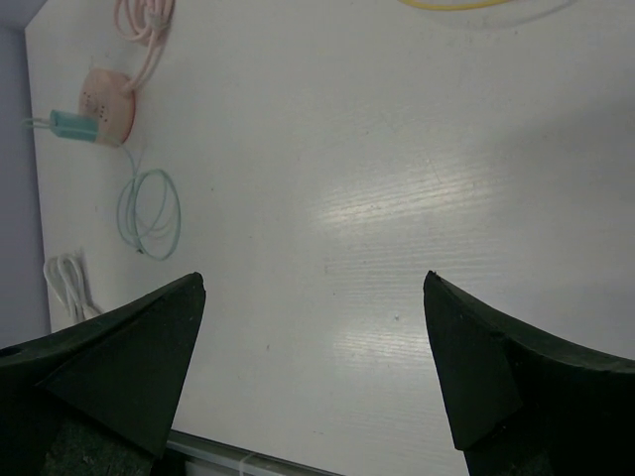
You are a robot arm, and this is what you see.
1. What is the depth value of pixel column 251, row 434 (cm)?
40 cm
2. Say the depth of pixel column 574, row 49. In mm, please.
230 mm
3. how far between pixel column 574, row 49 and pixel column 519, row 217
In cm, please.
10 cm
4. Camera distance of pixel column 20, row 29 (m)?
0.75 m
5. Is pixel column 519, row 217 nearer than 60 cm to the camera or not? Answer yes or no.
Yes
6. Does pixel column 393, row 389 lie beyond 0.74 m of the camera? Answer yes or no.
No
